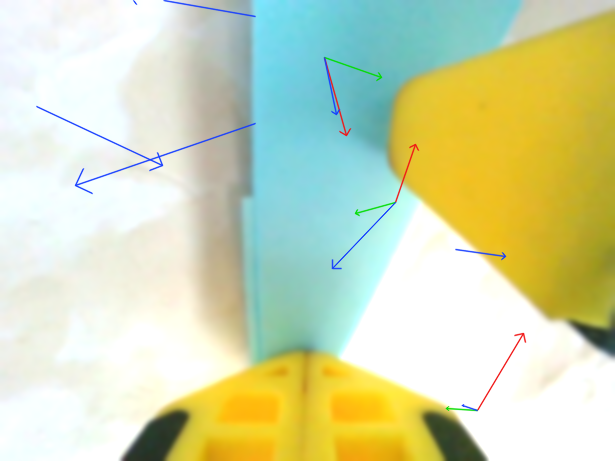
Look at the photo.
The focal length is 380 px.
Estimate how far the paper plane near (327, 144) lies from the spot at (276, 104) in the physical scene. 0.5 inches
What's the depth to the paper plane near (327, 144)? 3.0 inches
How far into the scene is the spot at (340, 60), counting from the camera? 2.8 inches
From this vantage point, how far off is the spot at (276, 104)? 2.7 inches
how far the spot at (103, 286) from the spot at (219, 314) 0.9 inches
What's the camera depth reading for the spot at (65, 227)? 2.6 inches
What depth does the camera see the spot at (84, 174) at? 2.5 inches
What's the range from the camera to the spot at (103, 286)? 2.8 inches
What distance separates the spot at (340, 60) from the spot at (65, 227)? 2.3 inches
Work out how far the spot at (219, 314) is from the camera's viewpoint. 3.2 inches
